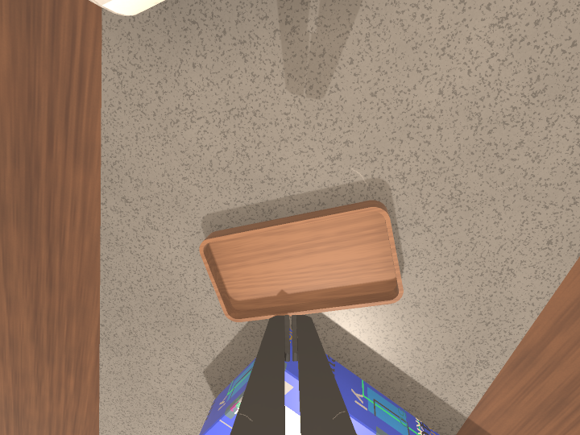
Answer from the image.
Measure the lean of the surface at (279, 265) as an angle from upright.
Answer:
90°
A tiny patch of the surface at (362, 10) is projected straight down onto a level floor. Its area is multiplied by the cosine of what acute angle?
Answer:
0°
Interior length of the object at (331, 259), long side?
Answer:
10.0 cm
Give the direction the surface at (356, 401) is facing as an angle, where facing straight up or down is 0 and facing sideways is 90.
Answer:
90°
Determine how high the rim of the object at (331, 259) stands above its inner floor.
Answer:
0.8 cm
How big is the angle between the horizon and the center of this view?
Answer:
66°
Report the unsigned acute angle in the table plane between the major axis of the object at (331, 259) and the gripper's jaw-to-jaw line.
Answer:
15°
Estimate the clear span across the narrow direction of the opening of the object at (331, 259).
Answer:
5.2 cm
